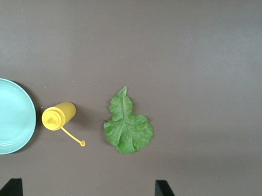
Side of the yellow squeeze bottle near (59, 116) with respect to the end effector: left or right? Left
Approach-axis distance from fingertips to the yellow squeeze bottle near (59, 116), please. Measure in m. 0.281 m
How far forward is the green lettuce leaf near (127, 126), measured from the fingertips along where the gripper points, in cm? 41.0 cm
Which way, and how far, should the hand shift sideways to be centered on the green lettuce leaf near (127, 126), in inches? 2.8 in right
